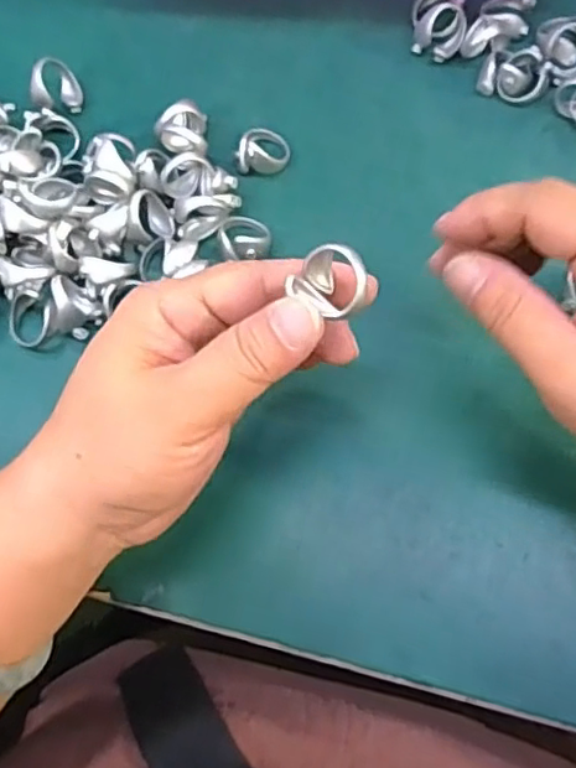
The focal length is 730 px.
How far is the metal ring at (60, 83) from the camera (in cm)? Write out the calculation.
Edges: (56, 58), (56, 112)
Real size: about 2.8 cm
Size in the image = 112 - 58 = 54 px
Distance = focal length * real size / size in the image = 730 * 2.8 / 54 = 37.9 cm
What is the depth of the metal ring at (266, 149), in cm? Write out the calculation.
Edges: (235, 152), (291, 152)
Real size: about 2.8 cm
Size in the image = 291 - 235 = 56 px
Distance = focal length * real size / size in the image = 730 * 2.8 / 56 = 36.5 cm
